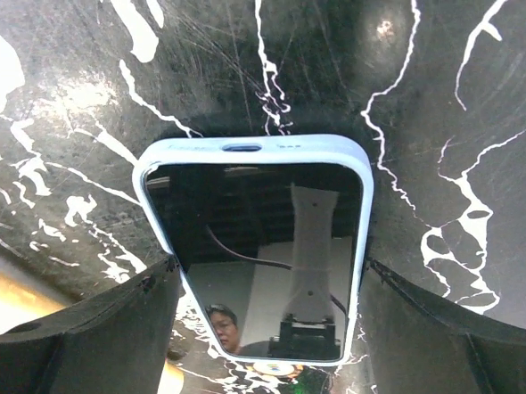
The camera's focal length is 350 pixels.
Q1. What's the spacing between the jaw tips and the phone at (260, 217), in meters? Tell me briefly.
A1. The phone at (260, 217) lies roughly 0.035 m from the fingertips.

